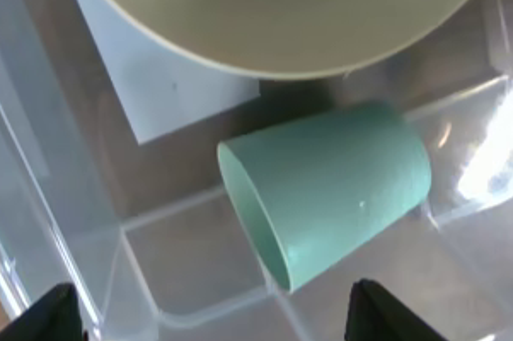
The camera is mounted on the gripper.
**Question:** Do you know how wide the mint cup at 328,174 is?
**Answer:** About 6.8 centimetres

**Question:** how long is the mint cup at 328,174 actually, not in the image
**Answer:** About 10.2 centimetres

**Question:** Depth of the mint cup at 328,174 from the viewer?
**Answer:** About 25.7 centimetres

